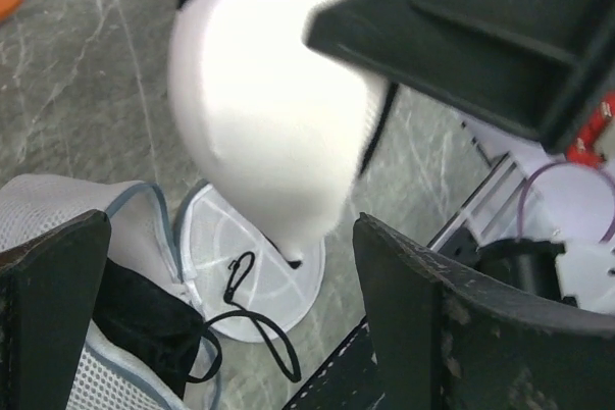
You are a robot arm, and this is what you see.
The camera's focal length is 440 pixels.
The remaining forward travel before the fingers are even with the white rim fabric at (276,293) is 8.6 centimetres.
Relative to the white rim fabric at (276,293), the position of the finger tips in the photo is higher.
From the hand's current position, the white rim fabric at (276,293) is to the right.
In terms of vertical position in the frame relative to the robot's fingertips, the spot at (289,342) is further down.
